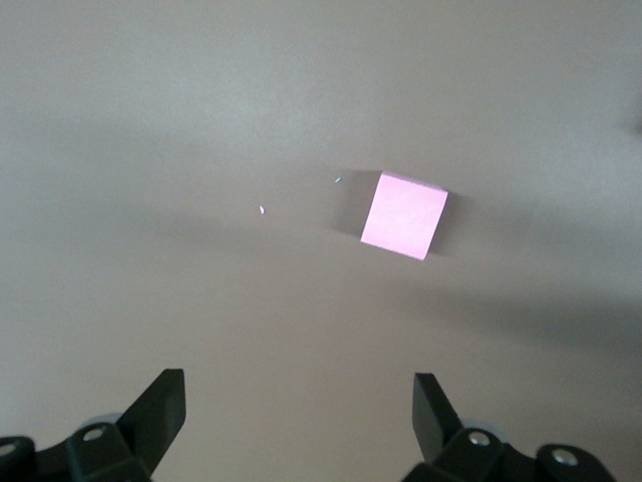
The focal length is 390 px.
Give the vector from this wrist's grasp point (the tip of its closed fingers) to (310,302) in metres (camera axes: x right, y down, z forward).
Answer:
(-0.005, 0.003, 0.276)

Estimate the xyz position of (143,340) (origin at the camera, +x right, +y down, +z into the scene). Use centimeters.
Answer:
(-22.8, 12.1, 49.0)

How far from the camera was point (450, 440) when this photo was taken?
0.357 feet

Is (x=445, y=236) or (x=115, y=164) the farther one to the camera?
(x=115, y=164)

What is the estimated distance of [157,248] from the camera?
458 millimetres

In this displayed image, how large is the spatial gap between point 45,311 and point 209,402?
24.7 cm

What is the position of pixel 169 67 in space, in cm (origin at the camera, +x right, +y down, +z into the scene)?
(-16.5, -18.8, 41.0)

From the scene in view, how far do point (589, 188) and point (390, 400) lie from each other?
30.4cm

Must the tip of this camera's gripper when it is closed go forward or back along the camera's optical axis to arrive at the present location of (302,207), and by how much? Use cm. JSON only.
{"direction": "forward", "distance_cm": 25.4}

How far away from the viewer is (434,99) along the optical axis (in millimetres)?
373

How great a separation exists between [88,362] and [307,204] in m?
0.368

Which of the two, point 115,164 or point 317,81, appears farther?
point 115,164

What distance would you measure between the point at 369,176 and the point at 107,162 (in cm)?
30.1

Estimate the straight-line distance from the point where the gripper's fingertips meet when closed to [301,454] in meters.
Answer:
0.380

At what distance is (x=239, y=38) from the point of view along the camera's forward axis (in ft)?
1.284

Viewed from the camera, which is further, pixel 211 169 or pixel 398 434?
pixel 398 434

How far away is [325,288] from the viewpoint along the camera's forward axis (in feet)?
1.423

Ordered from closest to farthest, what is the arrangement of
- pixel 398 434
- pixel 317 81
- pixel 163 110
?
pixel 317 81, pixel 163 110, pixel 398 434

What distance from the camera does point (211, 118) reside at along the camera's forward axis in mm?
414

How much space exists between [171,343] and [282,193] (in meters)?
0.240

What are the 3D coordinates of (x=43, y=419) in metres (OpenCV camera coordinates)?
(-0.398, 0.247, 0.547)

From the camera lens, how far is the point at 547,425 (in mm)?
424

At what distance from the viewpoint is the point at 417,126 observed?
0.381 meters

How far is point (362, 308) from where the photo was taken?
17.00 inches

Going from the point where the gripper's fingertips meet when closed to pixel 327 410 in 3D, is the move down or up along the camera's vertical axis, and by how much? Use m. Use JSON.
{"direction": "down", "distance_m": 0.136}

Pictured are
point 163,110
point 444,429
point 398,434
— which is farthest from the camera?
point 398,434

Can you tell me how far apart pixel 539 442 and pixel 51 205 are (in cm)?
63.4
